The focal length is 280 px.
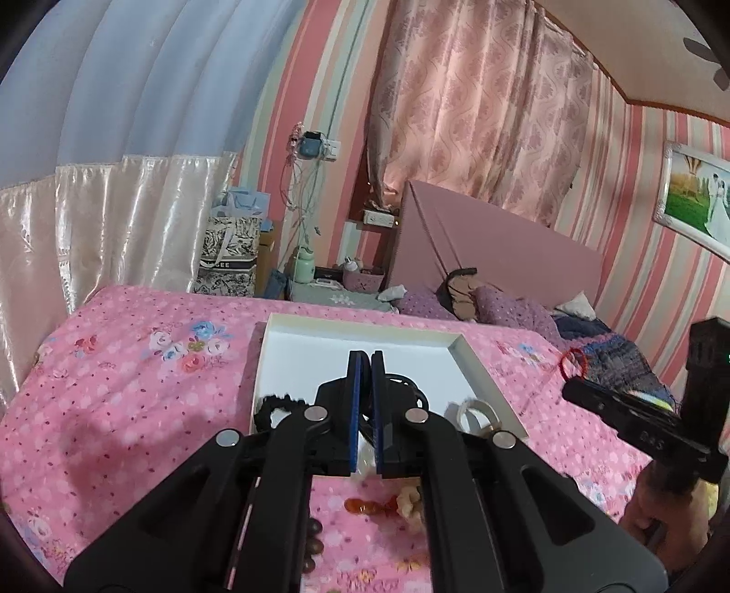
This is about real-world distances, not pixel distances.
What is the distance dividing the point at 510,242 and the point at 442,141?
67.0cm

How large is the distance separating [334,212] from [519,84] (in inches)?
48.92

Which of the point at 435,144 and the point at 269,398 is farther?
the point at 435,144

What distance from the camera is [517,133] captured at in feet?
3.788

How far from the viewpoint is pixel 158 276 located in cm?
57.7

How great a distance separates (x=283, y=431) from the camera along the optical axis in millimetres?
69

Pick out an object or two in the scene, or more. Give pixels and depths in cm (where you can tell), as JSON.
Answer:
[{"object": "pale bangle", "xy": [475, 411]}, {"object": "black scrunchie", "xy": [278, 404], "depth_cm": 27.1}, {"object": "pink floral bedspread", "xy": [114, 388]}]

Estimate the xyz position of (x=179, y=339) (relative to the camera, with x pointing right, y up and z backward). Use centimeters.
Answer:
(-24.6, -6.4, -31.5)

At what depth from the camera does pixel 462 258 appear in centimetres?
135.3

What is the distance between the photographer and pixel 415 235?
1256 millimetres

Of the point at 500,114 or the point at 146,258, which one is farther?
the point at 500,114

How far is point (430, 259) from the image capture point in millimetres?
1308

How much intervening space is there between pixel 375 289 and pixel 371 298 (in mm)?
65

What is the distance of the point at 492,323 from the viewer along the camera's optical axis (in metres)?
1.044

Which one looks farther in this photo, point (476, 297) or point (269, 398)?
point (476, 297)

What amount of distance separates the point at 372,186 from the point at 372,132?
0.247m

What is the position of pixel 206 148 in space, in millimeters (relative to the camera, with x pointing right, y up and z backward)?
(-391, 353, -554)

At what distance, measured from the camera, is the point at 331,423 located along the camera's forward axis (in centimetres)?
7.8
